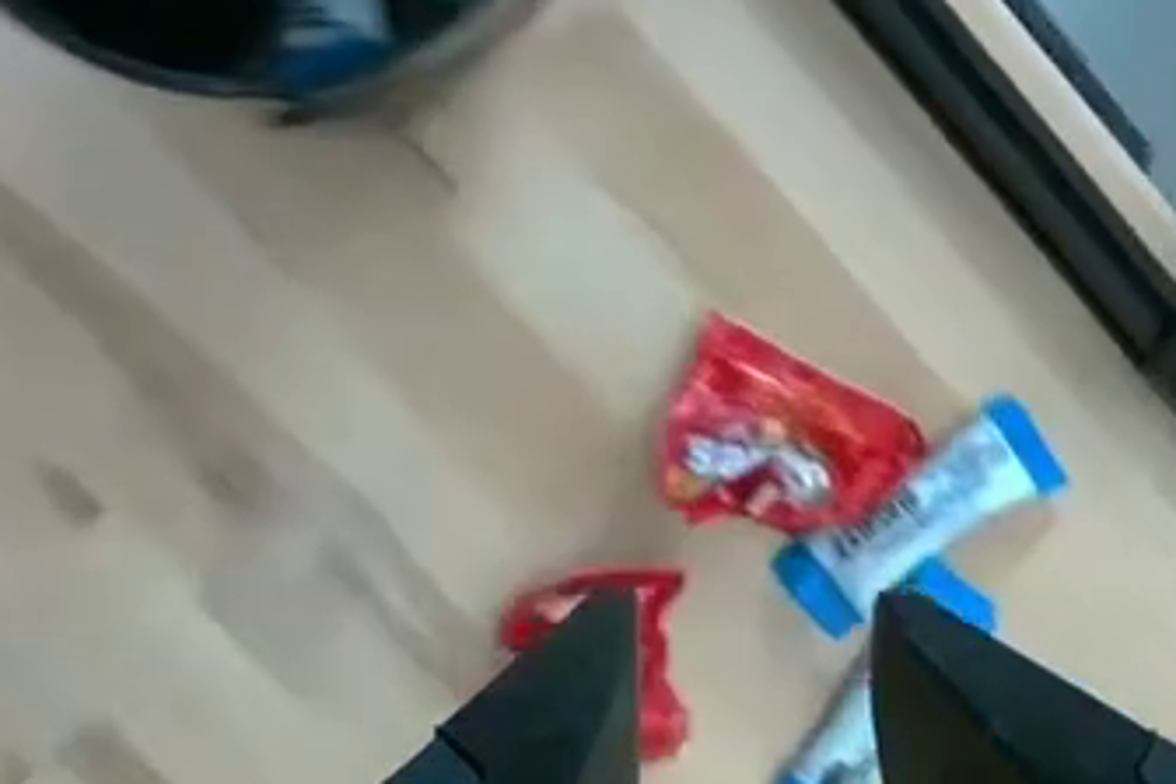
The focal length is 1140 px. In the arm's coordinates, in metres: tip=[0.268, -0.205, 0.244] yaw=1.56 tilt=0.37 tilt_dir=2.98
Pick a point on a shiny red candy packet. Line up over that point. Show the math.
Shiny red candy packet: pixel (789, 449)
Going straight down, the gripper lands at: (663, 519)
Error right in the image ~ 0.039 m
Error up in the image ~ 0.022 m
Image right, in the arm's axes = (cos(yaw), sin(yaw)) = (cos(1.56), sin(1.56)) = (0.011, 1.000)
Image up, in the arm's axes = (-sin(yaw), cos(yaw)) = (-1.000, 0.011)
Move = error right * image right + error up * image up = 0.039 * (0.011, 1.000) + 0.022 * (-1.000, 0.011) = (-0.022, 0.039) m
Goal = tip + move = (0.268, -0.205) + (-0.022, 0.039) = (0.246, -0.166) m
Length of the move = sqrt((-0.022)**2 + 0.039**2) = 0.045 m
Lined up before moving (within 0.02 m)? 0.045 >= 0.02, so no
